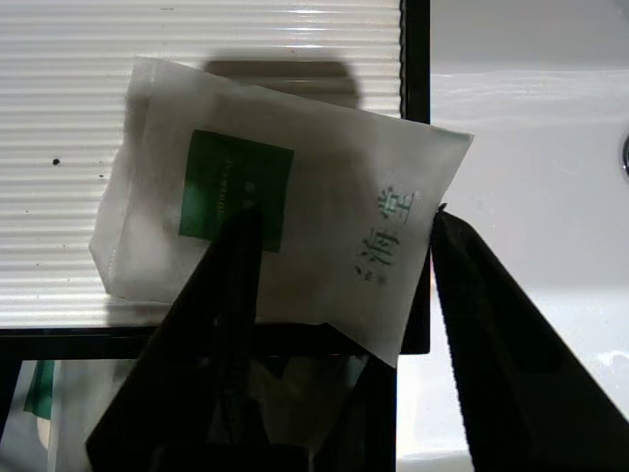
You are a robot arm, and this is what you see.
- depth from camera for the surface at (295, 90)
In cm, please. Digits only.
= 15
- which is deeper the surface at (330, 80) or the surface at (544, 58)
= surface at (544, 58)
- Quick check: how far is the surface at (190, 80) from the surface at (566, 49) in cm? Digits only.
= 31
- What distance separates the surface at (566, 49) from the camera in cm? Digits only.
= 34
